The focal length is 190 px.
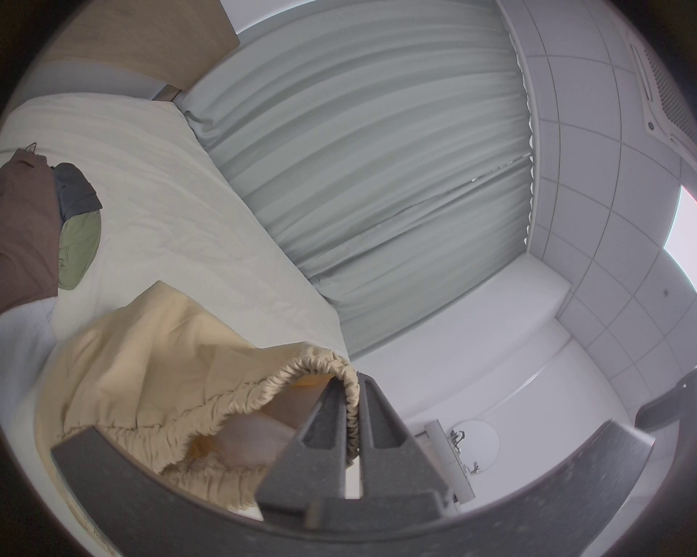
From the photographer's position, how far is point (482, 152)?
113.7 centimetres

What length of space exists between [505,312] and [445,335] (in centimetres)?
77.4

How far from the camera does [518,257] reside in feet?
6.648

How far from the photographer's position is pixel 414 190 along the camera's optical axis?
1.253 metres

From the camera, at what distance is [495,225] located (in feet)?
5.154

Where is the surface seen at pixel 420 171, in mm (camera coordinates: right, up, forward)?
(507, 760, 1167)

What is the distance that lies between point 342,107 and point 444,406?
9.736 feet

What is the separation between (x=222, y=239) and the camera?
2.117ft

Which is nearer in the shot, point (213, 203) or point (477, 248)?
point (213, 203)

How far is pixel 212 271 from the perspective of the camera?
518 millimetres

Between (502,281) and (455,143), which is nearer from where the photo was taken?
(455,143)

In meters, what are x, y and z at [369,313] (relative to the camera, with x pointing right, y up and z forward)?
(0.206, -0.349, 1.870)

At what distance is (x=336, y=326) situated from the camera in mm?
1539

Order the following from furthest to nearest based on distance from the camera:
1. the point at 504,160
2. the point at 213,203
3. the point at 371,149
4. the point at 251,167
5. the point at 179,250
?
the point at 504,160 → the point at 371,149 → the point at 251,167 → the point at 213,203 → the point at 179,250

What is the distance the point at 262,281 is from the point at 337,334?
2.638ft

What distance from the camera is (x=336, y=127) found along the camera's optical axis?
35.43 inches

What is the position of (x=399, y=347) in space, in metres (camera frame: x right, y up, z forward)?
(0.583, -0.789, 2.059)

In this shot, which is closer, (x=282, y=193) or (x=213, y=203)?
(x=213, y=203)

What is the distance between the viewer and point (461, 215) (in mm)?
1415

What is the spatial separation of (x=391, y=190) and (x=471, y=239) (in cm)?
99.8

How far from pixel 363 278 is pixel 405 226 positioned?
54.4cm

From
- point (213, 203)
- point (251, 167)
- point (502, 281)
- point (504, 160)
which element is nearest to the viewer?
point (213, 203)

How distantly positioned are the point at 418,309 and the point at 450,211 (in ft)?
3.520
